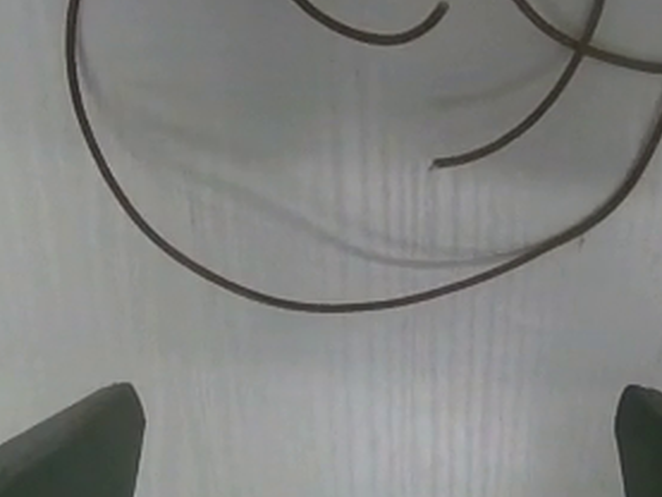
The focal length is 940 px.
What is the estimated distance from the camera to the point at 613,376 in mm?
208

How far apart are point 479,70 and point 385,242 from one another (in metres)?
0.042

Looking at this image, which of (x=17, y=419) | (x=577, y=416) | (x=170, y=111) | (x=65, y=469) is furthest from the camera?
(x=17, y=419)

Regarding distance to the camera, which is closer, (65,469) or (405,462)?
(65,469)

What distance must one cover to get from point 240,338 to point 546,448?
0.078 meters

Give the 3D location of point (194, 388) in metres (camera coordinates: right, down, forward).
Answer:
(-0.033, 0.033, 0.228)

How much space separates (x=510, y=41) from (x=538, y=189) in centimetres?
3.1

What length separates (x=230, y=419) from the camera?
0.757ft

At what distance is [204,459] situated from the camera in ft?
0.783

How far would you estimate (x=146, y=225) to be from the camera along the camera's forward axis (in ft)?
0.682

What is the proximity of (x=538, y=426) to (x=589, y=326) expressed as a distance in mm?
31

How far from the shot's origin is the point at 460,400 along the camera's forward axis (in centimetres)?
21.8

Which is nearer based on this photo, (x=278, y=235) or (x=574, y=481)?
(x=278, y=235)

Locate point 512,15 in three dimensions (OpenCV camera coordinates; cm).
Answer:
(3.4, -4.4, 17.4)

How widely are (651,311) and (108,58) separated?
4.92 inches

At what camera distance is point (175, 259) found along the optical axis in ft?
0.691

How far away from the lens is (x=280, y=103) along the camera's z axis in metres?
0.190

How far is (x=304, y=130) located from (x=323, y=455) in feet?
0.280

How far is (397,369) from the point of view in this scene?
0.216m

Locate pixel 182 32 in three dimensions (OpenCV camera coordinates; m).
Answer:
(-0.029, -0.043, 0.187)

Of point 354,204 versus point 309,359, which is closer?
point 354,204

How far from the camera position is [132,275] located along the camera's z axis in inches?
8.47

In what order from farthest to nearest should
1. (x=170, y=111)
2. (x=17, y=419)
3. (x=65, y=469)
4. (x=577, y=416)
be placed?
(x=17, y=419), (x=577, y=416), (x=170, y=111), (x=65, y=469)
